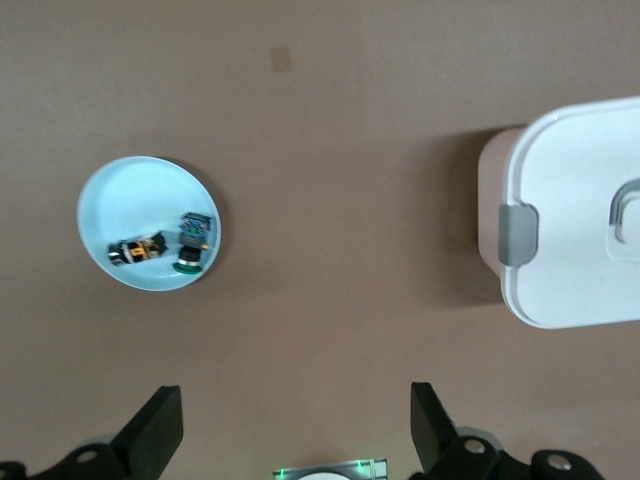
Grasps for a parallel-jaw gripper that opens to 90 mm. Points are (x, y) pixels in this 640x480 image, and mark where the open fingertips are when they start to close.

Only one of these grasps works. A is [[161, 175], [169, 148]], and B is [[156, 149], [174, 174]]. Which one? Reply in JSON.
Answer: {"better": "A", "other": "slips"}

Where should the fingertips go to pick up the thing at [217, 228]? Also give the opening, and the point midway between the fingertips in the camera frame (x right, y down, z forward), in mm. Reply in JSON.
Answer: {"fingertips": [[180, 211], [217, 266]], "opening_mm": 89, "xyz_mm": [-169, -7, 528]}

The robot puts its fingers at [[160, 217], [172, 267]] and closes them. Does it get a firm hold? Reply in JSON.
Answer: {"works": false, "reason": "slips"}

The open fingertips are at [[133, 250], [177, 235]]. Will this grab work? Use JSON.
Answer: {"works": false, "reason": "finger_hits_object"}

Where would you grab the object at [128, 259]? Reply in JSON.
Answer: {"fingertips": [[132, 229], [146, 264]]}

